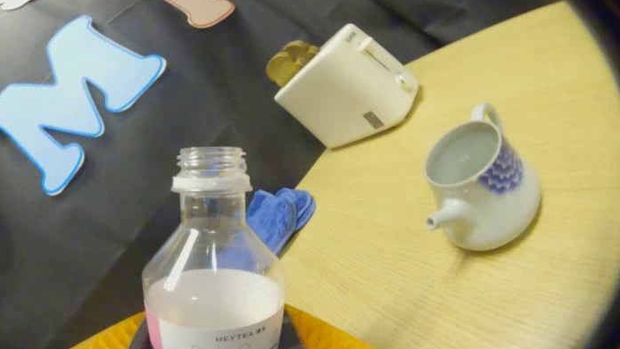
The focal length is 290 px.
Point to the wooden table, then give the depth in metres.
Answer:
(438, 290), 0.192 metres

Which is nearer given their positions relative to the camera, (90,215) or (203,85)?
(90,215)

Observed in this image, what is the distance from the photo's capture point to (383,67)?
1.292 ft

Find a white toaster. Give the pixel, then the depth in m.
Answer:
[349, 95], 0.419 m

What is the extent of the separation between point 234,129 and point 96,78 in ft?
1.06

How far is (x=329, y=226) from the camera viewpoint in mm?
409

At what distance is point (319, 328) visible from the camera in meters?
0.11

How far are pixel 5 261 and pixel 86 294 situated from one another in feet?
0.71

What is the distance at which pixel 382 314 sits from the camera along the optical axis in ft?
0.69

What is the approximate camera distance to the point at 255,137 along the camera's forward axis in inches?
22.59

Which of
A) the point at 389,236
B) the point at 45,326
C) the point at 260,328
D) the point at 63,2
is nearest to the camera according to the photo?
the point at 260,328

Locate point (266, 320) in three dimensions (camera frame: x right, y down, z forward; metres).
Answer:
(-0.012, 0.062, 0.094)

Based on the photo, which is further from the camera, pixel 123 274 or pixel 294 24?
pixel 294 24

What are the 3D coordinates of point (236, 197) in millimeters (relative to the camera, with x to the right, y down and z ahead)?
(-28, 10, 107)

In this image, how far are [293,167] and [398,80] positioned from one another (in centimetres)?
30.6

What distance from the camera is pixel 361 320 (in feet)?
0.72

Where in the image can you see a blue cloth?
(279, 214)

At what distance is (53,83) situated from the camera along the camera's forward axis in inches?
15.34

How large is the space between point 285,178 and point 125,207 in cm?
33.2

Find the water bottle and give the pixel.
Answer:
(213, 308)

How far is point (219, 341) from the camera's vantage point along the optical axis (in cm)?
8.2
